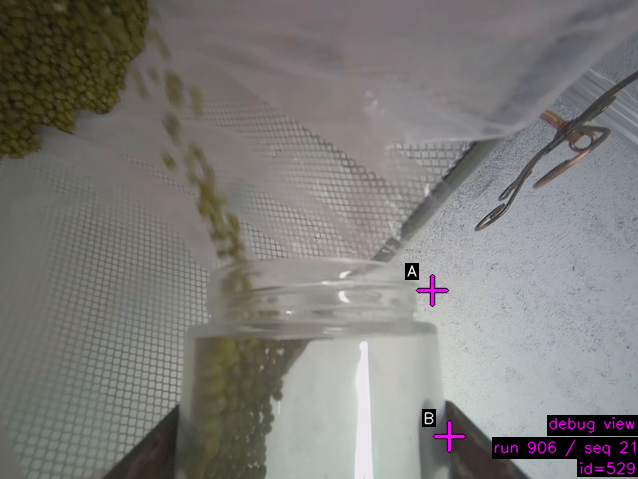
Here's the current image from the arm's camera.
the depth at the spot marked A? 427mm
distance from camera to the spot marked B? 79mm
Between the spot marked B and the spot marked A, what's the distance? 377mm
